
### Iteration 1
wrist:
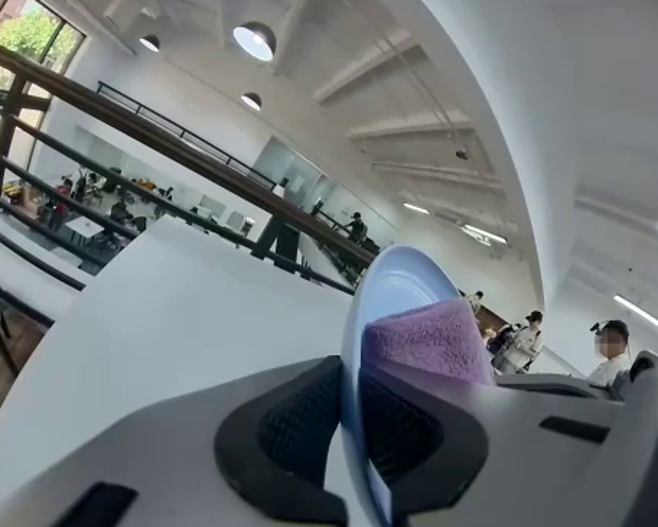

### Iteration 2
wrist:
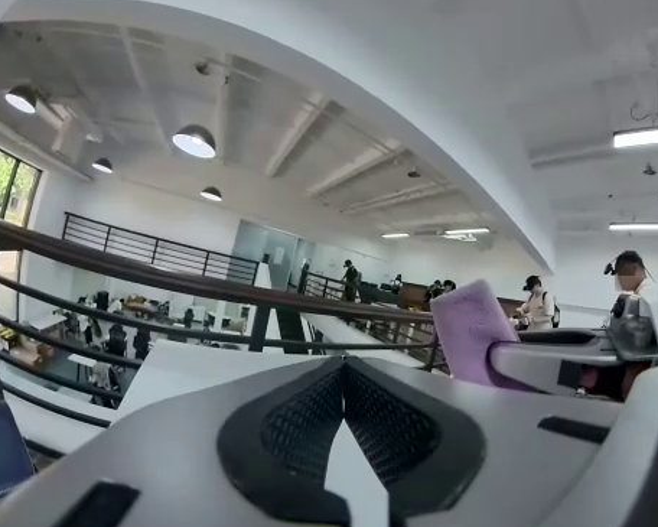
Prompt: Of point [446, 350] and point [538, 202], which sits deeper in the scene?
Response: point [538, 202]

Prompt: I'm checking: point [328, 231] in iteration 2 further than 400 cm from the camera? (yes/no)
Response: yes

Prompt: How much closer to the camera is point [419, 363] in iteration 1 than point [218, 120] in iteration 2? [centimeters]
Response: 353.6 cm

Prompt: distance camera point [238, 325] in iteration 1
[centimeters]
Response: 44.6 cm

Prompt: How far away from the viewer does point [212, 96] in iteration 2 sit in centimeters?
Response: 304.5 cm

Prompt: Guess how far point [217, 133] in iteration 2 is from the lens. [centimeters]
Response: 411.5 cm

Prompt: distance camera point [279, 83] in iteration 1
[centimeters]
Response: 475.4 cm

